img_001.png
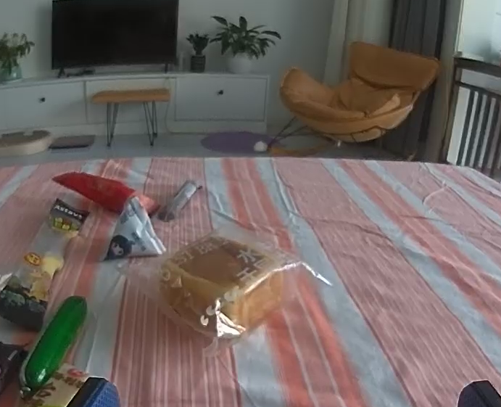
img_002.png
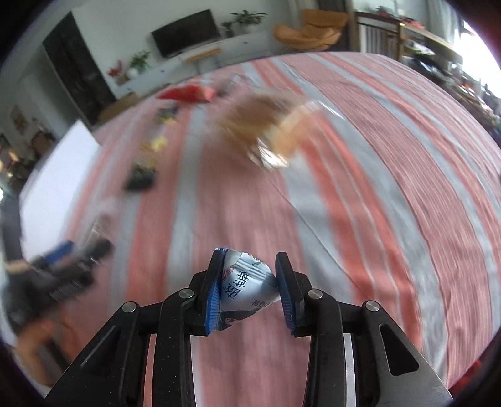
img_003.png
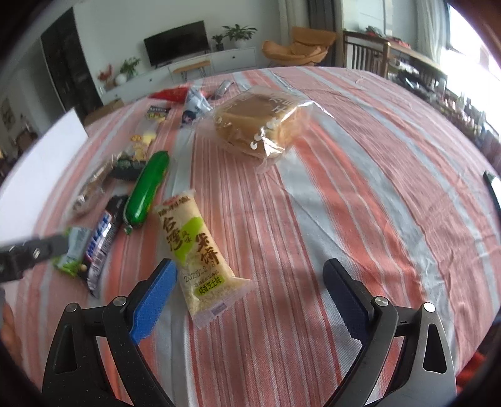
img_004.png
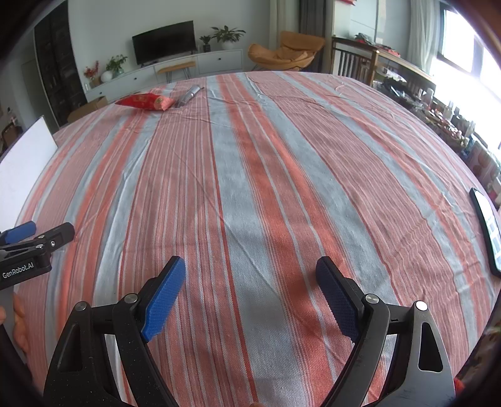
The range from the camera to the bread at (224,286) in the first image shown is 0.282 metres.
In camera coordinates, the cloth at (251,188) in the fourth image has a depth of 0.157 metres.
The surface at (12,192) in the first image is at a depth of 0.550 metres.
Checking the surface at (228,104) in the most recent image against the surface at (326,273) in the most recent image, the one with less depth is the surface at (326,273) in the most recent image.
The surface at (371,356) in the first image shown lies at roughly 0.284 metres from the camera.
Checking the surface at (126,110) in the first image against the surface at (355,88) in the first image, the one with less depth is the surface at (355,88) in the first image.
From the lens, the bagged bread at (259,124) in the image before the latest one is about 0.145 metres away.
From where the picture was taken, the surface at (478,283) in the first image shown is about 0.377 metres away.
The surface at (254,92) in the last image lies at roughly 0.315 metres from the camera.
